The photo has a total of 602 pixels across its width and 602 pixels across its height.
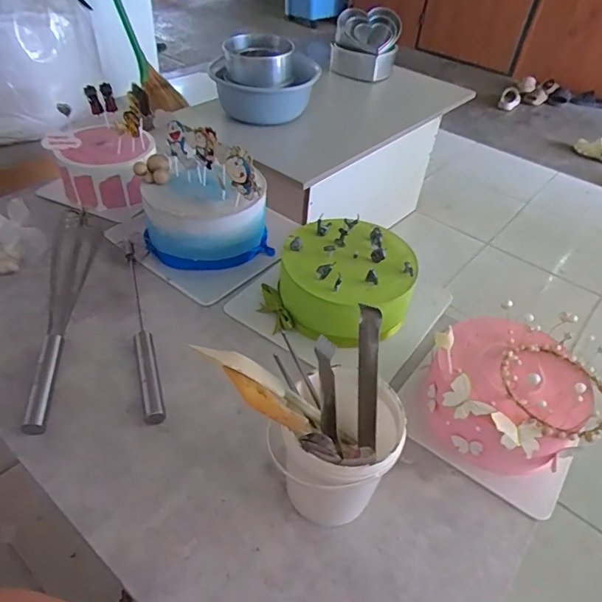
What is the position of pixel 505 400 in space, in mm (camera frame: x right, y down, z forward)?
(229, 111, 530)

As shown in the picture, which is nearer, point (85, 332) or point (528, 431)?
point (528, 431)

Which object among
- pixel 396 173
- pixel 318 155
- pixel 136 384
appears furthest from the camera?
pixel 318 155

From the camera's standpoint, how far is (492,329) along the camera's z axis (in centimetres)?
60.7

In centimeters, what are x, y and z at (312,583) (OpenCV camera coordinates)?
(1.1, 27.4, 45.9)

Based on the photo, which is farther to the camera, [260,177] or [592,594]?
[592,594]

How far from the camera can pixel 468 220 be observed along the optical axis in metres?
1.836

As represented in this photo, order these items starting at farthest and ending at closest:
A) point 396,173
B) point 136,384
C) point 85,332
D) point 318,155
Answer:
point 318,155 → point 396,173 → point 85,332 → point 136,384

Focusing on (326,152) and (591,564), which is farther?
(326,152)

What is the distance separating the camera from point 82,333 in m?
0.668

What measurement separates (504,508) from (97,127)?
93.6cm

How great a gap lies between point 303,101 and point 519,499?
42.18 inches

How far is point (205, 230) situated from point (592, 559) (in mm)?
1019

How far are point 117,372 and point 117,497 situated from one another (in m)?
0.162

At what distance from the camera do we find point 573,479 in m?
1.120

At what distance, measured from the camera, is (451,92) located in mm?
1614

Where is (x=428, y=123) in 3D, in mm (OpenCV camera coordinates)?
(382, -532, 1419)

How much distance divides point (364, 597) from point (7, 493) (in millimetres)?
837

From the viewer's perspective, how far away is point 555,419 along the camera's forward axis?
496mm

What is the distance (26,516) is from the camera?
0.952m

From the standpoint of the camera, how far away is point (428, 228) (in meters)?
1.822

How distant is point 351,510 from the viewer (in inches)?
19.64

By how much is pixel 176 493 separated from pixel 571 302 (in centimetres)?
144.2
